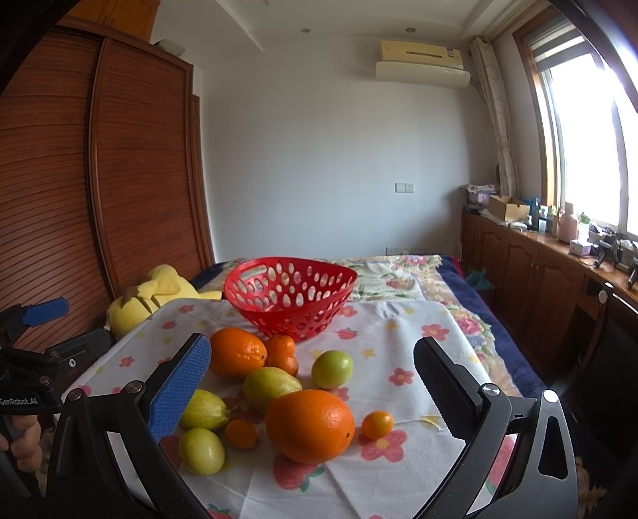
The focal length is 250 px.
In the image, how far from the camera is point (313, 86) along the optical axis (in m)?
1.820

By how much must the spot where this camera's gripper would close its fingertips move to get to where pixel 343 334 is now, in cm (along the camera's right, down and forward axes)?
(5.3, 8.9, 29.3)

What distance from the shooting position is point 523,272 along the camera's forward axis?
109.4 cm

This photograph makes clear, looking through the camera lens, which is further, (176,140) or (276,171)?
(276,171)

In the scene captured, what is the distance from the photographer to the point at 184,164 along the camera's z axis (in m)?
1.205

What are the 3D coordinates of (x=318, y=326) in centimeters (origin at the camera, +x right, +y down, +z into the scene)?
(0.8, 10.1, 38.5)

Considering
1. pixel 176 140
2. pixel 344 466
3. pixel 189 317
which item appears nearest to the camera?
pixel 344 466

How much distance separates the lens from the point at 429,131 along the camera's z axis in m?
1.808

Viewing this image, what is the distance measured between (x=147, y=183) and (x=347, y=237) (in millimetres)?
1755

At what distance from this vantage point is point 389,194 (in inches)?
81.87

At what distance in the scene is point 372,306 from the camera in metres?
0.504

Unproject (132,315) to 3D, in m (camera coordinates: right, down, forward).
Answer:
(-0.565, 0.162, 0.608)

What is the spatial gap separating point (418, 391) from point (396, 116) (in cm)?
222.4

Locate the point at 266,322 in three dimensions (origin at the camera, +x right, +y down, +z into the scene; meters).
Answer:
(-0.069, 0.086, 0.350)

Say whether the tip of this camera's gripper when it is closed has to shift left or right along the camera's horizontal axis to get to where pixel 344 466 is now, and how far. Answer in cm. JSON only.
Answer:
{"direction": "right", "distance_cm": 3.1}

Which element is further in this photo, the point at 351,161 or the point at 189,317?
the point at 351,161

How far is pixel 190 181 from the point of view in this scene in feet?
4.185

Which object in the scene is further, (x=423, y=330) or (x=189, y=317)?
(x=189, y=317)

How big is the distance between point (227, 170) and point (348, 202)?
1228mm

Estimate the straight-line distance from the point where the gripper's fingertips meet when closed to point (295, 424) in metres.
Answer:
0.112

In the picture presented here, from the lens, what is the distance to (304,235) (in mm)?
2335

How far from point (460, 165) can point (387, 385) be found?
2.285 m

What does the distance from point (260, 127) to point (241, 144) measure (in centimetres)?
24.8

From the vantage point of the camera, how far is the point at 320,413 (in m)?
0.185

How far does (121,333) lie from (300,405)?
28.59 inches

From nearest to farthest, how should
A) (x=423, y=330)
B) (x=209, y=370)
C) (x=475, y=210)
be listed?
(x=209, y=370) < (x=423, y=330) < (x=475, y=210)

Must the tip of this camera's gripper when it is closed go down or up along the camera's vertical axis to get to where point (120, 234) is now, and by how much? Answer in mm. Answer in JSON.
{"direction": "up", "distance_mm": 159}
